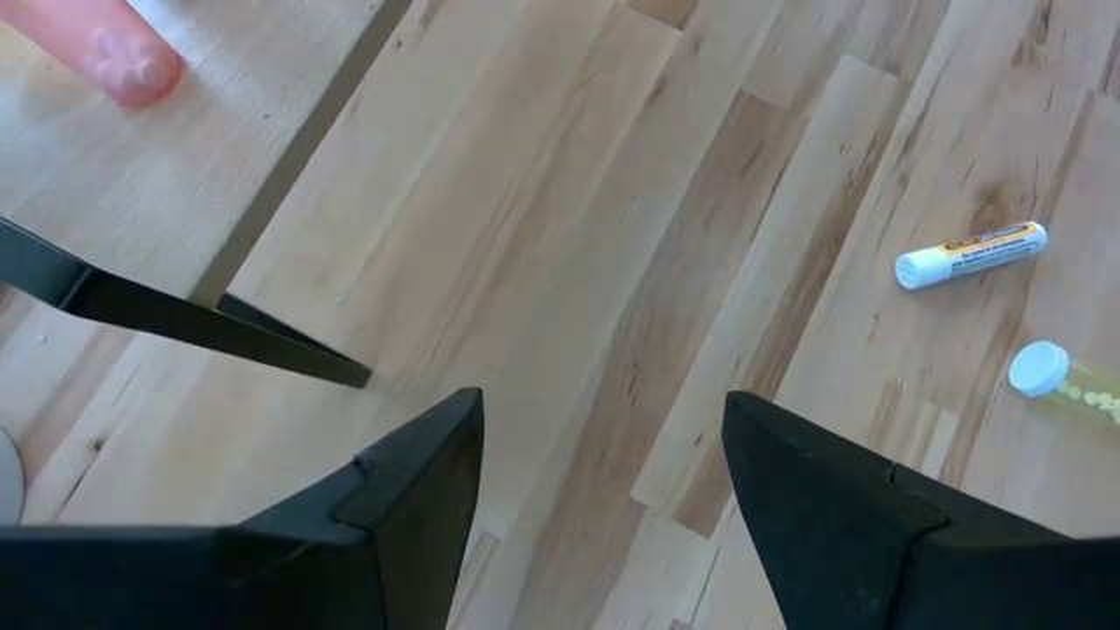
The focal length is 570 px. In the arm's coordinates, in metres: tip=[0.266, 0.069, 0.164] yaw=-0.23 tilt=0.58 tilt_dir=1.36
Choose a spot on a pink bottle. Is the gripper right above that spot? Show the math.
Pink bottle: at (95, 34)
Where the gripper would land: (590, 439)
Gap right in the image ≈ -0.131 m
Gap up in the image ≈ 0.099 m
Image right, in the arm's axes = (cos(yaw), sin(yaw)) = (cos(-0.23), sin(-0.23)) = (0.974, -0.228)
Image up, in the arm's axes = (-sin(yaw), cos(yaw)) = (0.228, 0.974)
Move = gap right × image right + gap up × image up = -0.131 × (0.974, -0.228) + 0.099 × (0.228, 0.974) = (-0.105, 0.126) m
Target = tip + move = (0.266, 0.069) + (-0.105, 0.126) = (0.161, 0.195) m
Distance to move = √((-0.105)² + 0.126²) = 0.164 m
Lined up (within 0.02 m)? 0.164 ≥ 0.02, so no
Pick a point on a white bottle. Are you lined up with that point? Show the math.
White bottle: at (931, 265)
Where the gripper would land: (590, 439)
Gap right in the image ≈ 0.172 m
Gap up in the image ≈ 0.084 m
Image right, in the arm's axes = (cos(yaw), sin(yaw)) = (cos(-0.23), sin(-0.23)) = (0.974, -0.228)
Image up, in the arm's axes = (-sin(yaw), cos(yaw)) = (0.228, 0.974)
Move = gap right × image right + gap up × image up = 0.172 × (0.974, -0.228) + 0.084 × (0.228, 0.974) = (0.187, 0.043) m
Target = tip + move = (0.266, 0.069) + (0.187, 0.043) = (0.453, 0.112) m
Distance to move = √(0.187² + 0.043²) = 0.192 m
Lined up (within 0.02 m)? 0.192 ≥ 0.02, so no
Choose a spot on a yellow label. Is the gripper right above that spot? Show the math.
Yellow label: at (1021, 230)
Where the gripper would land: (590, 439)
Gap right in the image ≈ 0.219 m
Gap up in the image ≈ 0.103 m
Image right, in the arm's axes = (cos(yaw), sin(yaw)) = (cos(-0.23), sin(-0.23)) = (0.974, -0.228)
Image up, in the arm's axes = (-sin(yaw), cos(yaw)) = (0.228, 0.974)
Move = gap right × image right + gap up × image up = 0.219 × (0.974, -0.228) + 0.103 × (0.228, 0.974) = (0.237, 0.050) m
Target = tip + move = (0.266, 0.069) + (0.237, 0.050) = (0.503, 0.119) m
Distance to move = √(0.237² + 0.050²) = 0.242 m
Lined up (within 0.02 m)? 0.242 ≥ 0.02, so no
